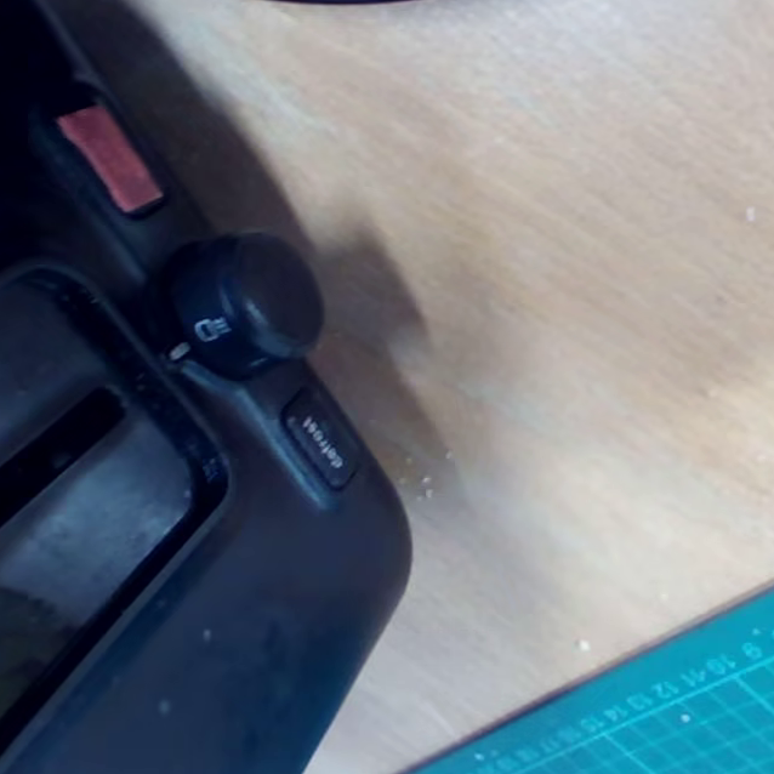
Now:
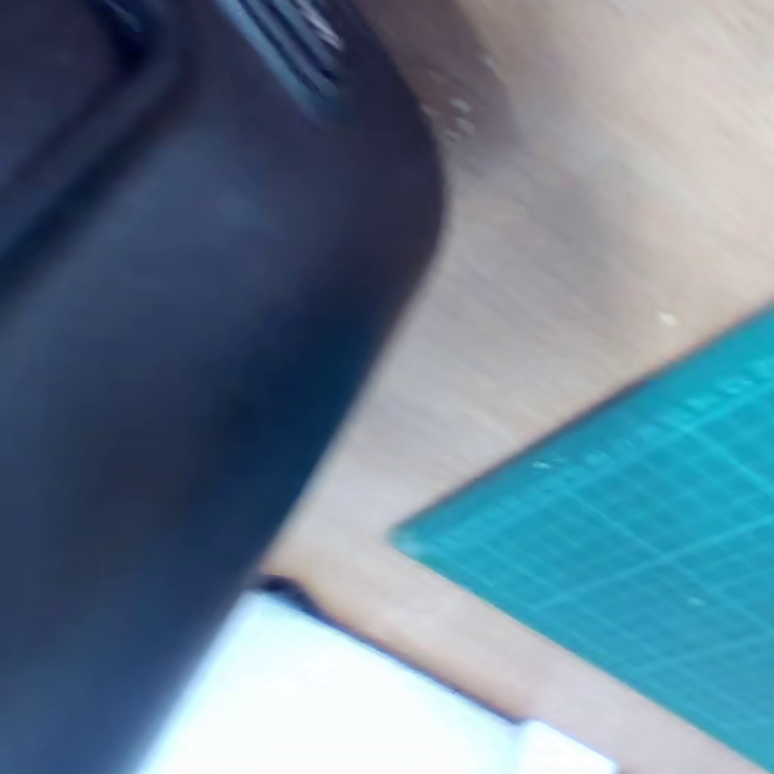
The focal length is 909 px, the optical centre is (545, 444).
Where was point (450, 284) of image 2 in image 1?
[411, 603]
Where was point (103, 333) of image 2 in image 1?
[161, 691]
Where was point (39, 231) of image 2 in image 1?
[132, 624]
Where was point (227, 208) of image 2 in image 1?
[254, 591]
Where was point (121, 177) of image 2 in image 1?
[189, 581]
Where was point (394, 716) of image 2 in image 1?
out of view
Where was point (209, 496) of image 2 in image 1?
out of view
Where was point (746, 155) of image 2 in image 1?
[637, 537]
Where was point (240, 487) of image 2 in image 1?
out of view
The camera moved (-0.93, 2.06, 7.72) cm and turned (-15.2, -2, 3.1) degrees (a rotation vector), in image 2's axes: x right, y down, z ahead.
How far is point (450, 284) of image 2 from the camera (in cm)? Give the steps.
In image 1: (411, 603)
Lens distortion: small
Without the rotation = (411, 603) rotated by (15.2, 2, -3.1) degrees = (447, 366)
Shift in y = 366 - 284 = 82 px
Pixels from centre = 366 - 444 = -78 px
Depth = (focal length * move down - pixels from centre * move ahead) / shift = (909 * 2.06 - (-78) * 7.72) / 82 = (1872.54 - (-602.16)) / 82 = 2474.7 / 82 = 30.2 cm
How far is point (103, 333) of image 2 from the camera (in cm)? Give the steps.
In image 1: (161, 691)
Lens distortion: small
Without the rotation = (161, 691) rotated by (15.2, 2, -3.1) degrees = (218, 461)
Shift in y = 461 - 333 = 128 px
Pixels from centre = 461 - 444 = 17 px
Depth = (focal length * move down - pixels from centre * move ahead) / shift = (909 * 2.06 - 17 * 7.72) / 128 = (1872.54 - 131.24) / 128 = 1741.3 / 128 = 13.6 cm
